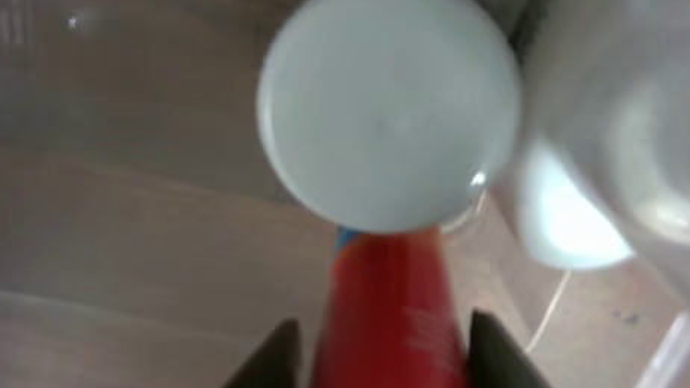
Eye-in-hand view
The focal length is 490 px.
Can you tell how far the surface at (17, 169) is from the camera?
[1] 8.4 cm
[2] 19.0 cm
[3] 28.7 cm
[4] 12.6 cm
2
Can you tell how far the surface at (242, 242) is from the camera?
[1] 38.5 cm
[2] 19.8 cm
2
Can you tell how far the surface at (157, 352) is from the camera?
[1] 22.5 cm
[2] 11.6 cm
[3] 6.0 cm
1
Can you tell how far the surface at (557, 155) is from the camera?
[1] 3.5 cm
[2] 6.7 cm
2
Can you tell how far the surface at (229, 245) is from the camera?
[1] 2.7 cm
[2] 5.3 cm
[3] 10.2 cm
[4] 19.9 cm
4
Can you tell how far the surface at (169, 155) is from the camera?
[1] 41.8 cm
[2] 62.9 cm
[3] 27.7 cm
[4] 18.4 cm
4
